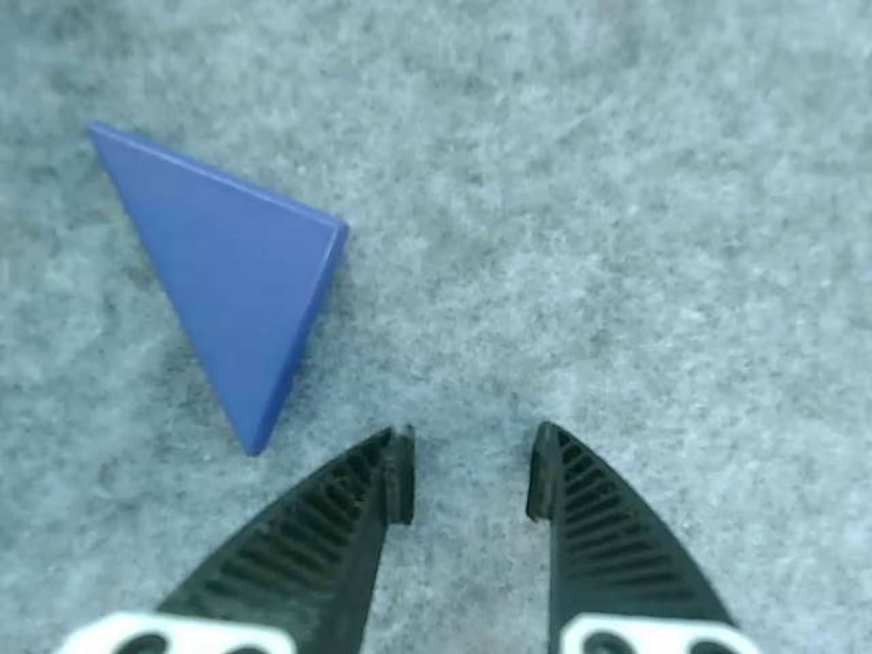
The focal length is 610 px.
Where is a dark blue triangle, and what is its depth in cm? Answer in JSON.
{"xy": [243, 258], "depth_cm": 10.6}
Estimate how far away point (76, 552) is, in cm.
12.0
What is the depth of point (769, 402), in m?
0.119
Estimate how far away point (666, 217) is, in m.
0.115
